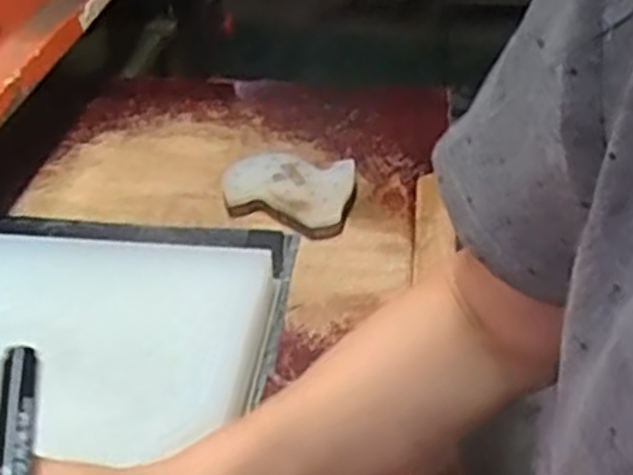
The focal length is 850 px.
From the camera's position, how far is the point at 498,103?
0.35 metres

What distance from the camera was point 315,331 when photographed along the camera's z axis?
62.4 cm

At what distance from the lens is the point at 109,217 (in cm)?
73.6

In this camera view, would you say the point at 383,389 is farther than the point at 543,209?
Yes

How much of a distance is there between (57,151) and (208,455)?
547 mm

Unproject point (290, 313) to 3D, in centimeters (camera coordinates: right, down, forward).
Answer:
(-2.0, 5.7, 64.0)

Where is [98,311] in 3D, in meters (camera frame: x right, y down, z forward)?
(-0.151, 0.051, 0.581)

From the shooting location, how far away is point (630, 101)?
26.4cm

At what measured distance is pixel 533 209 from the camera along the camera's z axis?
0.34m

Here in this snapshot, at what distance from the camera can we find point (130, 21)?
1029 mm

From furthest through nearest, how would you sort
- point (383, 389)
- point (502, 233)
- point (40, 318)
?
point (40, 318)
point (383, 389)
point (502, 233)

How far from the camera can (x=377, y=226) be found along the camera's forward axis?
2.406 ft

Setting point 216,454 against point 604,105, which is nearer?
point 604,105

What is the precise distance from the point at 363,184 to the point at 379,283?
0.474ft

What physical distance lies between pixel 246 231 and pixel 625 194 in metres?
0.47

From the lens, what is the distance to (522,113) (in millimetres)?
333

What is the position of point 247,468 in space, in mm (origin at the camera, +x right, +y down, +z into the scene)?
(-29, 98, 360)

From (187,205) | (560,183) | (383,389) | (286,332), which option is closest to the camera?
(560,183)

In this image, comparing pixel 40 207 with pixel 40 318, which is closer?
pixel 40 318

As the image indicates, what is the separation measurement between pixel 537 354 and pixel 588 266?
0.12 m

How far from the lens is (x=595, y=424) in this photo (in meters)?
0.29

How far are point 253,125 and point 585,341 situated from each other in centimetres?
60.8

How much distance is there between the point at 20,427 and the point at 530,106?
22.8cm
